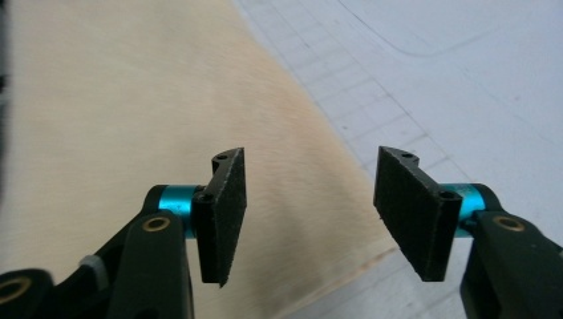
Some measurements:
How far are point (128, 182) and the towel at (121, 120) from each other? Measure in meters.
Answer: 0.054 m
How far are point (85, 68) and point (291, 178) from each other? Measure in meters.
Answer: 0.205 m
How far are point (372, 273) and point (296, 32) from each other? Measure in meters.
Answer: 0.196 m
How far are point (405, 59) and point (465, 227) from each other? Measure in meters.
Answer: 0.178 m
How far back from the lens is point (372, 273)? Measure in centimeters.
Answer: 14.4 cm
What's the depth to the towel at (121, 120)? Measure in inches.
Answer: 8.2 in
